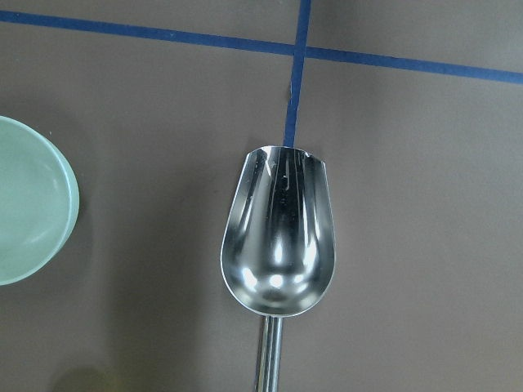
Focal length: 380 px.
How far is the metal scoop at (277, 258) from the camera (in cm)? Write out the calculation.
Physical span ≈ 21.2 cm
Edges: (277, 147), (277, 370)
Span in the image = 370 − 147 = 223 px
Distance = focal length × physical span ÷ span in the image = 380 × 21.2 ÷ 223 = 36.1 cm
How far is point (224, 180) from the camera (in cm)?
35.4
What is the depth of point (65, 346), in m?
0.357
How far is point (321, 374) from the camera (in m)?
0.363
